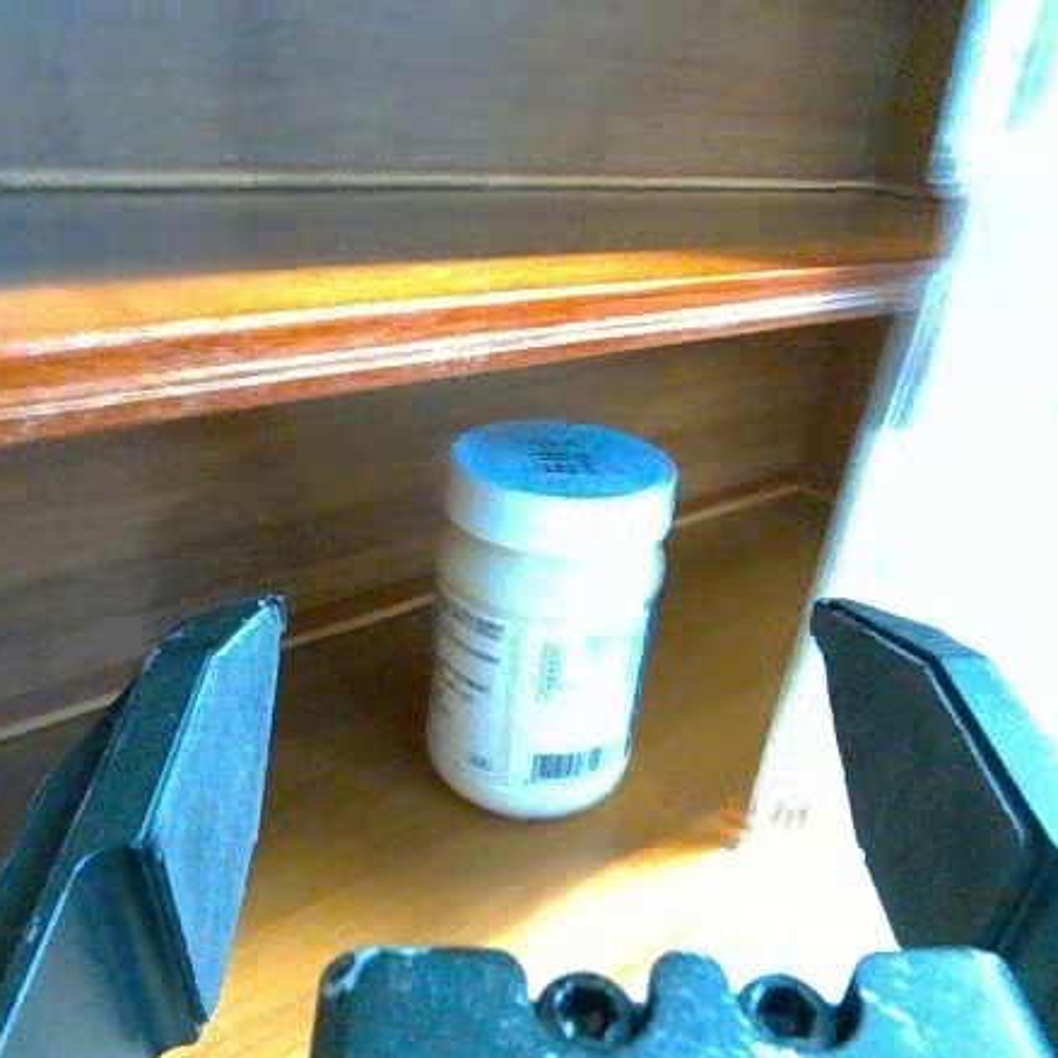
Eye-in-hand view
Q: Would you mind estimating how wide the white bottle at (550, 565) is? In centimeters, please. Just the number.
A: 6.4
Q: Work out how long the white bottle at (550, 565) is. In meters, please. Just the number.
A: 0.123
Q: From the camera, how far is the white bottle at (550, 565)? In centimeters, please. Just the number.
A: 26.5
